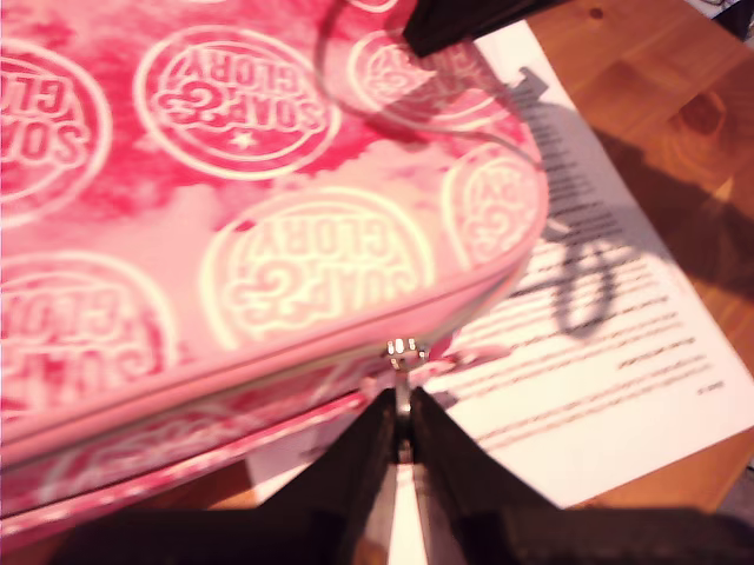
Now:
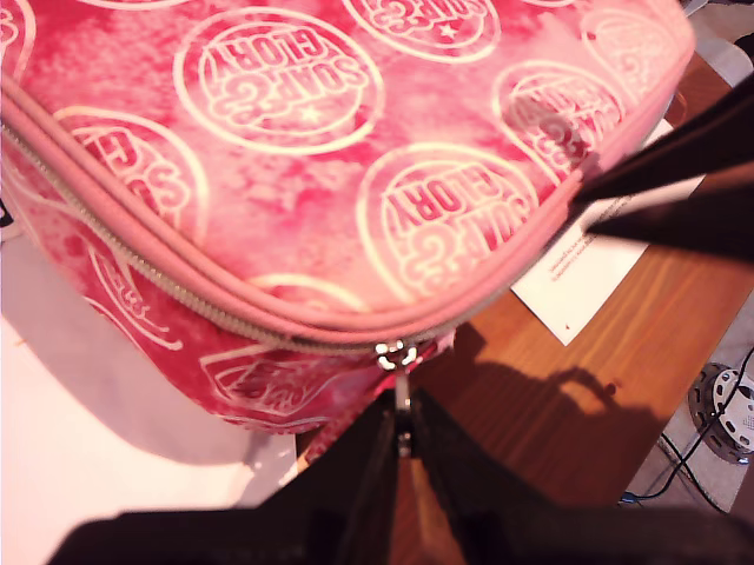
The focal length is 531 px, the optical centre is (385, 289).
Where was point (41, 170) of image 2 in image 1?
out of view
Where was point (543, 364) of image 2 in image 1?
hidden
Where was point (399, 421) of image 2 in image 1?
on the gripper
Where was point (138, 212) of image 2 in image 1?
out of view
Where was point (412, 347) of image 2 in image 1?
moved
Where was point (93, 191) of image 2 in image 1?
out of view
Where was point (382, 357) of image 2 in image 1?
moved
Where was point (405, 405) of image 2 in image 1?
on the gripper
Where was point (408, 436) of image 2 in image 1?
on the gripper
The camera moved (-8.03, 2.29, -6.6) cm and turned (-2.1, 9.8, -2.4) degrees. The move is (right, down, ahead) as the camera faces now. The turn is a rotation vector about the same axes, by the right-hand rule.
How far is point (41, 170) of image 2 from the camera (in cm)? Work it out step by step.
Same point in image 1: out of view, so can't triangulate
Depth by eye ~ 12.9 cm
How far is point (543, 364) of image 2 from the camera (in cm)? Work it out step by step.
Same point in image 1: hidden, so can't triangulate
Depth by eye ~ 27.5 cm
